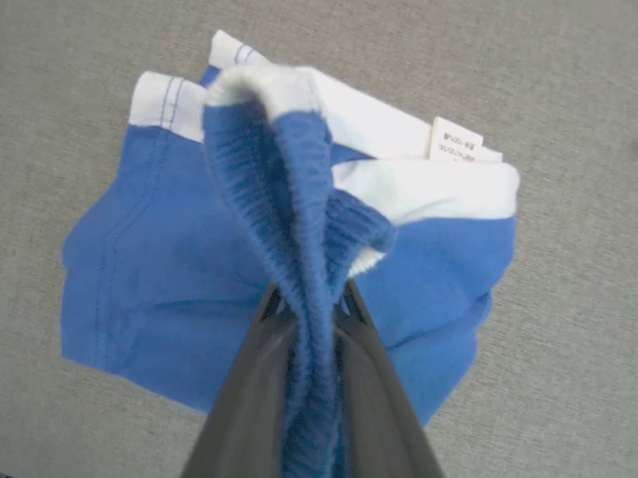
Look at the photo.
| more remote of point (427,210) and point (636,64) | Point (636,64). |
| depth offset point (546,78) relative to point (114,328) | 39 mm. |
| range to point (547,133) | 190 mm. |
| depth of point (42,451) | 173 mm. |
| point (336,91) camera range | 175 mm. |
| true distance point (336,91) to point (427,210) | 74 mm. |
| dist point (636,64) to point (546,78) | 60 mm. |
